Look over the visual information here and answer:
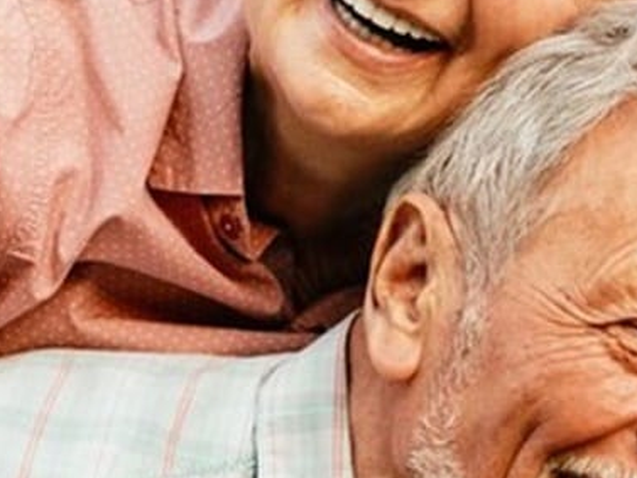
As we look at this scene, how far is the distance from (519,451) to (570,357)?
0.11 meters

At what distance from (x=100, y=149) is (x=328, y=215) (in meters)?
0.28

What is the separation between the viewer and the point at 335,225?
255 centimetres

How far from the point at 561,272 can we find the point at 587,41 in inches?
8.9

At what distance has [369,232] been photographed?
8.45ft

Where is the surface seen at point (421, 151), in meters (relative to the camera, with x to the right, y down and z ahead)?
(0.10, -0.09, 2.43)

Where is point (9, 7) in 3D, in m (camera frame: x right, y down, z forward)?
(-0.29, -0.22, 2.31)

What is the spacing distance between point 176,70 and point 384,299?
30 centimetres

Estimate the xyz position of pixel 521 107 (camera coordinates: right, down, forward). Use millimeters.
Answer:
(193, -125, 2319)

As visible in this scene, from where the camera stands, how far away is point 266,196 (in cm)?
250

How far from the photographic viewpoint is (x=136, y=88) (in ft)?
7.78

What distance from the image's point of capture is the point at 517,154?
7.58ft

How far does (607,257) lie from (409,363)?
8.6 inches

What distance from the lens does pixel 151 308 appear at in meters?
2.50

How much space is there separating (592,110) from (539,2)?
0.37 ft

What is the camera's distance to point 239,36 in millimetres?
2461

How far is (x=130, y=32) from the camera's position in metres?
2.40

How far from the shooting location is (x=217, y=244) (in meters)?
2.46
